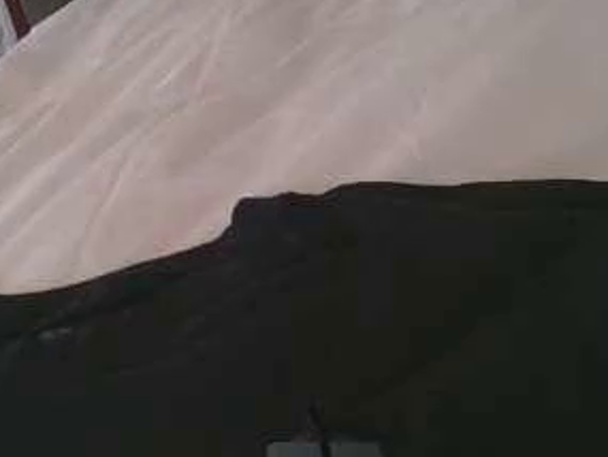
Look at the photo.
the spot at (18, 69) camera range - 1.123 meters
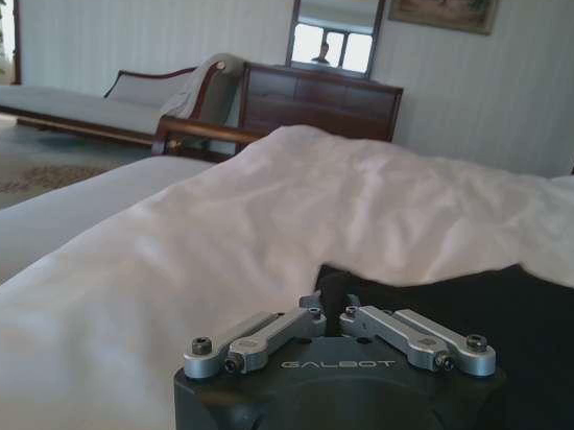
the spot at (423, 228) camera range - 0.598 meters
